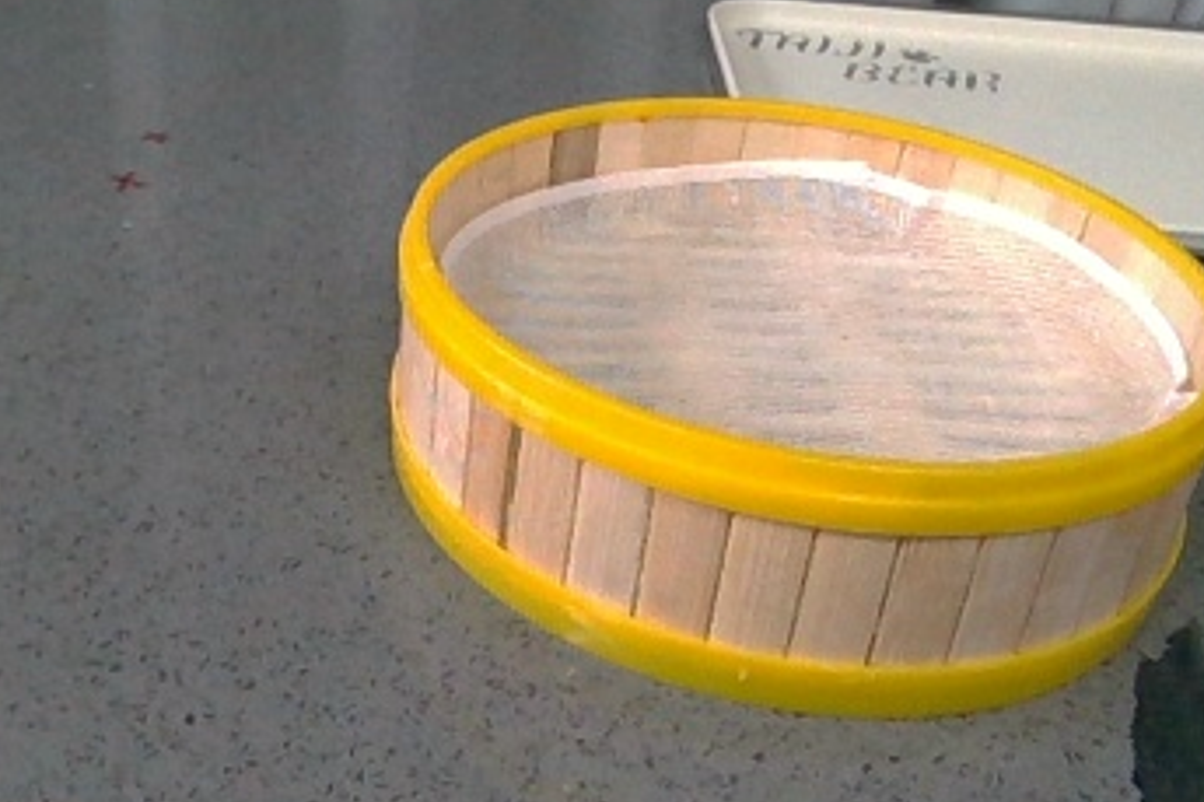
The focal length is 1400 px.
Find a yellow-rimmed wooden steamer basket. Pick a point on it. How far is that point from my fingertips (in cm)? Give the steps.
Where the fingertips would meet: pixel (537, 708), depth: about 10.2 cm
Yellow-rimmed wooden steamer basket: pixel (824, 411), depth: about 37.2 cm
Forward = object depth - fingertip depth = 37.2 - 10.2 = 27.0 cm
Right of the fingertips: about 10.0 cm
Down from the fingertips: about -2.2 cm
Distance = sqrt(forward^2 + right^2 + down^2) = sqrt(27.0^2 + 10.0^2 + (-2.2)^2) = 28.9 cm
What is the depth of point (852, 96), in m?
0.677
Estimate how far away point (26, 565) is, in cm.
34.6
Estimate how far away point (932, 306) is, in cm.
42.7
